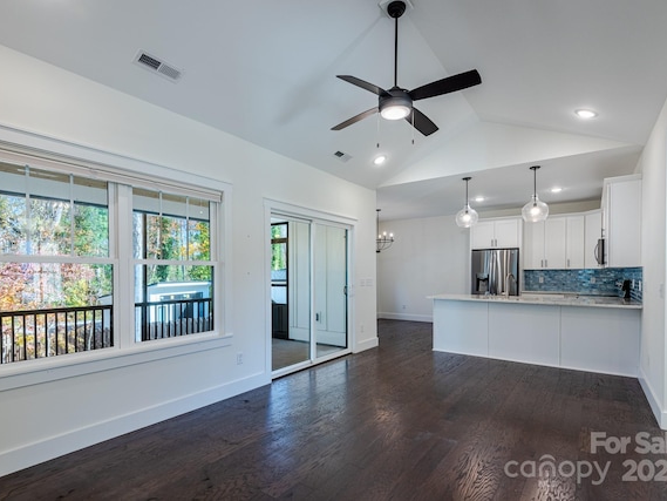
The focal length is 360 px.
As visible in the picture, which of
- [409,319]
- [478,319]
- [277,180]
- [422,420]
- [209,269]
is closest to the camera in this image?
[422,420]

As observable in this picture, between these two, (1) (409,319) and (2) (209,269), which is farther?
(1) (409,319)

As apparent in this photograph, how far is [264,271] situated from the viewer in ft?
13.8

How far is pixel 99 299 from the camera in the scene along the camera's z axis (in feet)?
9.67

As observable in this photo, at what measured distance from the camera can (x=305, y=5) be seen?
2.60 m

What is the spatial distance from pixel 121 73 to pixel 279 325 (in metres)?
3.70

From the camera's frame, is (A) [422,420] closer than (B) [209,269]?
Yes

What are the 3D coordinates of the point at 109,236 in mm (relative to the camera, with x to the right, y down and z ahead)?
(-1870, -118, 3002)

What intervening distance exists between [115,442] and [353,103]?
12.5ft

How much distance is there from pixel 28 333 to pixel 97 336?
1.44 feet

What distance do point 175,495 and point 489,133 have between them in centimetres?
527

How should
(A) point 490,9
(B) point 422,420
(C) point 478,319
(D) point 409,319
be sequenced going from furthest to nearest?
1. (D) point 409,319
2. (C) point 478,319
3. (B) point 422,420
4. (A) point 490,9

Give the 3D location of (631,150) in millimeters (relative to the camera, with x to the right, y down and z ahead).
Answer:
(3523, -1179, 4197)

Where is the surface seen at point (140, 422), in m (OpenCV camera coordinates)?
(-1.63, 1.45, 3.02)

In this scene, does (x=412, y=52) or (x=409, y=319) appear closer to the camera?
(x=412, y=52)

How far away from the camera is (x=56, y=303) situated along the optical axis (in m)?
2.75

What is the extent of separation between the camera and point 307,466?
246 centimetres

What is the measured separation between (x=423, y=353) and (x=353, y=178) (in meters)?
2.98

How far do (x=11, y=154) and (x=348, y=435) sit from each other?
319 cm

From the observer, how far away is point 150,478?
234cm

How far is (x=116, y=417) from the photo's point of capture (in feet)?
9.49

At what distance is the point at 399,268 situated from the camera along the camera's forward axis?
31.6ft

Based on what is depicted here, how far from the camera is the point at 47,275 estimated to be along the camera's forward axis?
2.70 m
